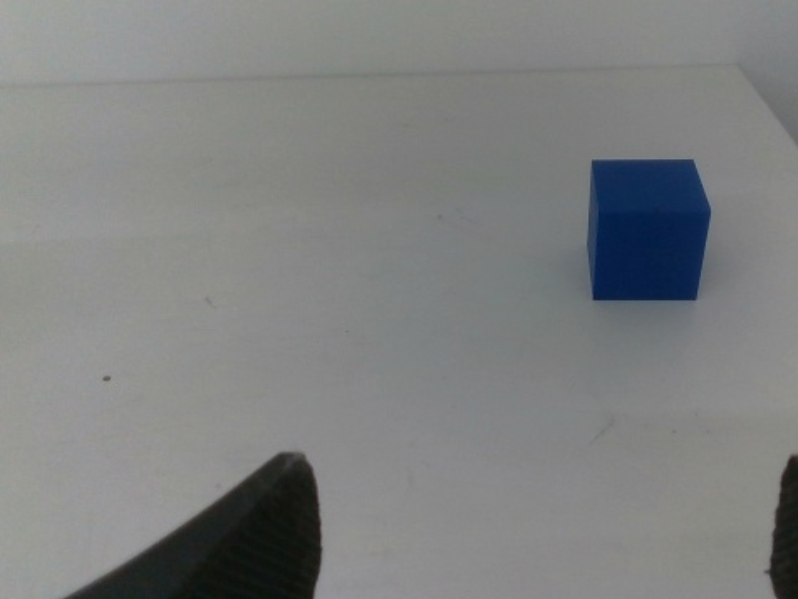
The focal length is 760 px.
**How far ahead of the fingertips, in the direction they point, is the blue cube near <647, 227>? Tell me briefly.**
Still 0.236 m.

**hand lined up w/ the blue cube near <647, 227> to within 0.03 m? True or false?**
false

